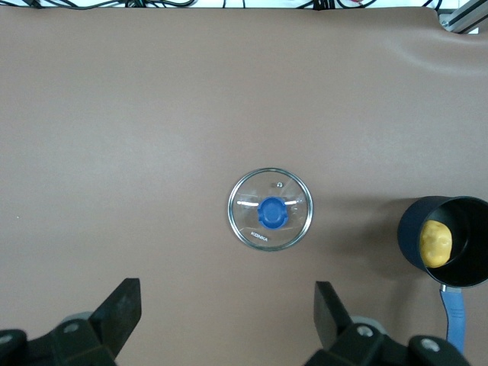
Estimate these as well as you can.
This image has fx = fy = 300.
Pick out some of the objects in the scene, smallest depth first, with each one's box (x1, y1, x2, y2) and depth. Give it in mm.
glass pot lid: [228, 168, 313, 251], 561 mm
yellow potato: [420, 220, 452, 268], 570 mm

